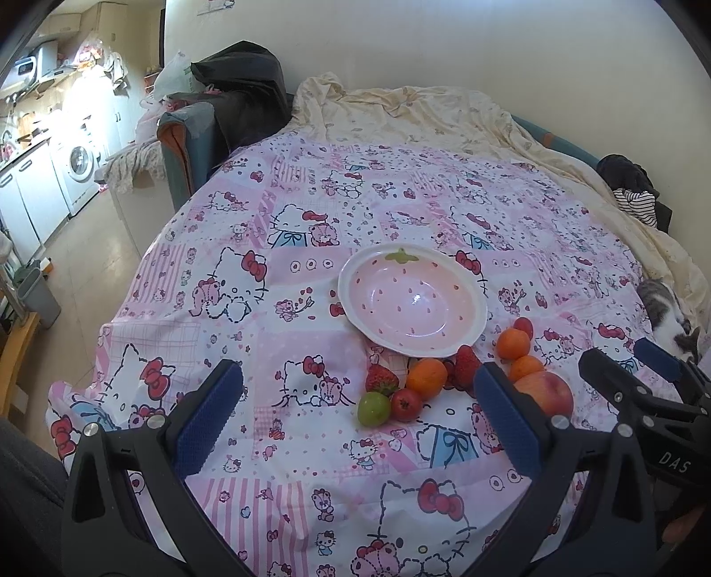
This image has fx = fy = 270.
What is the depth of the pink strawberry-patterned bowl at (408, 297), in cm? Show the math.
Real size ≈ 19.7 cm
Edges: (339, 275), (484, 324)
Apparent size = √((484 − 339)² + (324 − 275)²) = 153 px
Distance from the camera = focal length × real size ÷ apparent size = 270 × 19.7 ÷ 153 = 34.8 cm
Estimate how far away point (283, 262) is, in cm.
36.8
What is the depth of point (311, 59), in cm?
110.3
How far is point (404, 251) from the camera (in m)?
0.411
